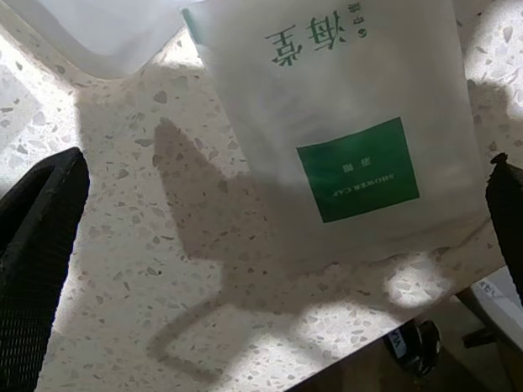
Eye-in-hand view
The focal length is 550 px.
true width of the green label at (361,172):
2.9 cm
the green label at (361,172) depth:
15.6 cm
